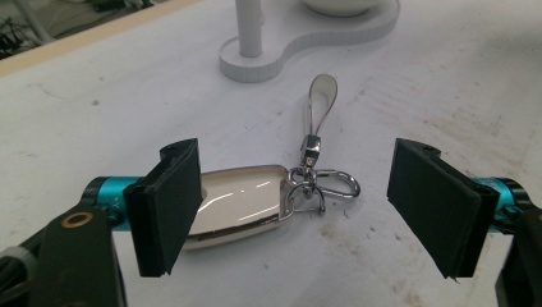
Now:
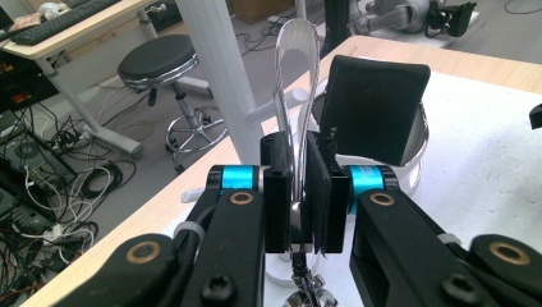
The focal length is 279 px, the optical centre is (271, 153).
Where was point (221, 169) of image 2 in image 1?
on the gripper
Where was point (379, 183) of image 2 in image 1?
on the gripper
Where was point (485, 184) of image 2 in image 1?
[458, 35]
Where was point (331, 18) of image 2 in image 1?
out of view
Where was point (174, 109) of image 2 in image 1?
hidden
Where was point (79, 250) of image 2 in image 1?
hidden
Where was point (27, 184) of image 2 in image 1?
out of view
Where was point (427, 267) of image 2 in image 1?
on the gripper
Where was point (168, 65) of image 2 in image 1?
out of view
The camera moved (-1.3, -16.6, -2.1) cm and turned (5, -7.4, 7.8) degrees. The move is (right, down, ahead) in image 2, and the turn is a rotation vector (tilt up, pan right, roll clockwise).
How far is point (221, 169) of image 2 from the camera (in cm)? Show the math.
Same point in image 1: it moves with the camera, so can't triangulate
Estimated depth ≈ 9.4 cm
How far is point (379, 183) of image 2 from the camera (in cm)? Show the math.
Same point in image 1: it moves with the camera, so can't triangulate
Estimated depth ≈ 8.3 cm
